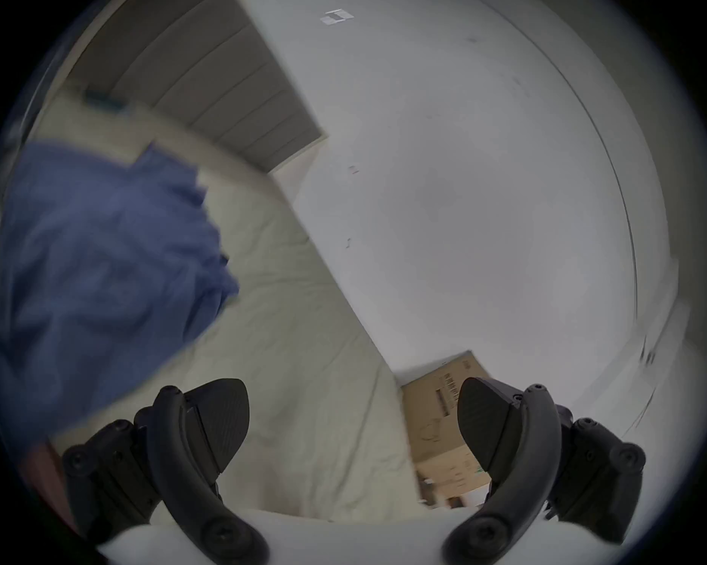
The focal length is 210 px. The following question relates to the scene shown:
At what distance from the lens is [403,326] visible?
1.171 m

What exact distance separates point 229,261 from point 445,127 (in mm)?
1248

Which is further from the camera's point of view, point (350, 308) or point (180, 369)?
point (350, 308)

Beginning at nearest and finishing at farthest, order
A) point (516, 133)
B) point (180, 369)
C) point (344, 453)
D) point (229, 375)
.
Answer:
point (180, 369) → point (229, 375) → point (344, 453) → point (516, 133)

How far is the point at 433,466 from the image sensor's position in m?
0.649

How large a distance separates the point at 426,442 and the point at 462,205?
1185 millimetres

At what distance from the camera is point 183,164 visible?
359mm

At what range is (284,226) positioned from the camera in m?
0.835

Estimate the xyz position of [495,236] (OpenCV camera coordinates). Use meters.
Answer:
(0.791, -0.256, 1.021)

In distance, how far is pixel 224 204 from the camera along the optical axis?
0.486 metres

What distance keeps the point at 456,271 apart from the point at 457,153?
65.9 cm

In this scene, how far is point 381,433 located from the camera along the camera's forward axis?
0.614 meters

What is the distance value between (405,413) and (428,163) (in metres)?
1.343

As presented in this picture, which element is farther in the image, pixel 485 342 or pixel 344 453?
pixel 485 342

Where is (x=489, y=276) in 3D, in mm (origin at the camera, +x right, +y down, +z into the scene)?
(773, -37, 1066)

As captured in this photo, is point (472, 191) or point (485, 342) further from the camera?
point (485, 342)

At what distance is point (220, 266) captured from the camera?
36.1 cm

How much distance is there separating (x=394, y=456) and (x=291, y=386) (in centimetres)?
50.9

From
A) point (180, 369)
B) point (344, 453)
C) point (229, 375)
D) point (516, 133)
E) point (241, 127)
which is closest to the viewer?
point (180, 369)

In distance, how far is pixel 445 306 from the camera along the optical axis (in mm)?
1126

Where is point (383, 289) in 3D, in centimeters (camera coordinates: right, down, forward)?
(15.9, 3.7, 114.2)

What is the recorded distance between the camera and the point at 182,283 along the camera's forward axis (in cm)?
26.0

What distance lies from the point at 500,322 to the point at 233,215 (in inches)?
56.12
